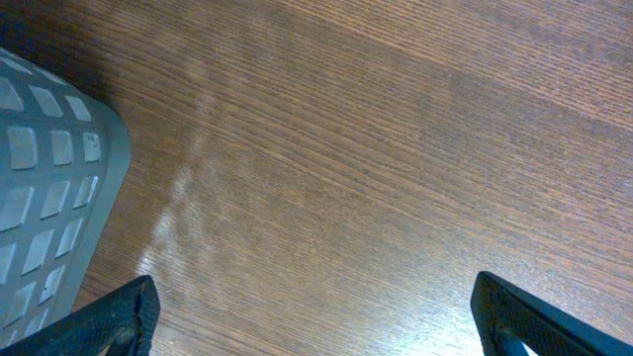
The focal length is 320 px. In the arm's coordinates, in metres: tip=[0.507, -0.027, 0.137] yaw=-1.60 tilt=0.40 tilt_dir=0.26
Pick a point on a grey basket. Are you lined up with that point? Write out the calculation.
Grey basket: at (64, 137)
Going straight down, the gripper lands at: (338, 210)
Gap right in the image: about -0.149 m
Gap up in the image: about 0.049 m
Image right, in the arm's axes = (cos(yaw), sin(yaw)) = (cos(-1.60), sin(-1.60)) = (-0.029, -1.000)
Image up, in the arm's axes = (-sin(yaw), cos(yaw)) = (1.000, -0.029)
Move = gap right * image right + gap up * image up = -0.149 * (-0.029, -1.000) + 0.049 * (1.000, -0.029) = (0.053, 0.148) m
New position = tip + move = (0.507, -0.027) + (0.053, 0.148) = (0.560, 0.121) m
Length of the move = sqrt(0.053^2 + 0.148^2) = 0.157 m
Lined up (within 0.02 m)? 0.157 >= 0.02, so no
